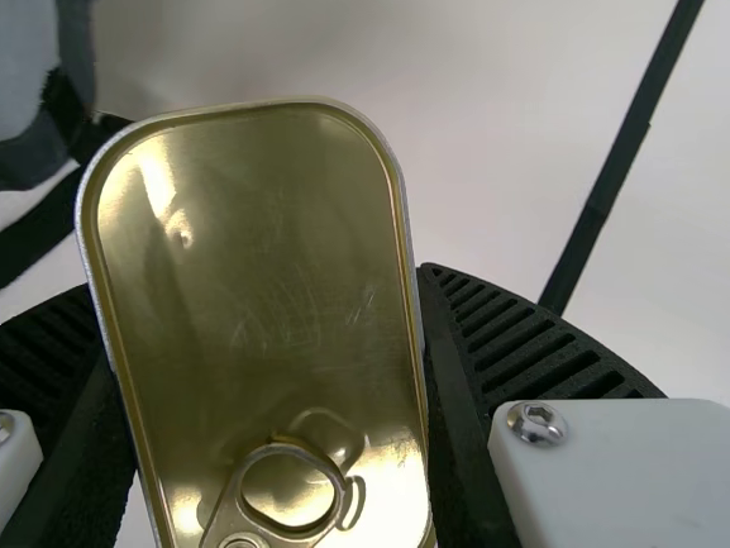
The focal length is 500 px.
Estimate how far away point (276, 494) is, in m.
0.090
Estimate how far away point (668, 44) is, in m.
0.339
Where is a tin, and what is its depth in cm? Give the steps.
Pixel: (237, 230)
Opposite edges: (108, 352), (419, 316)
Apparent size = sqrt((419 - 108)^2 + (352 - 316)^2) = 313 px
Real size ≈ 5.4 cm
Distance from the camera = focal length * real size / apparent size = 500 * 5.4 / 313 = 8.6 cm
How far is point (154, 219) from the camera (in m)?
0.083
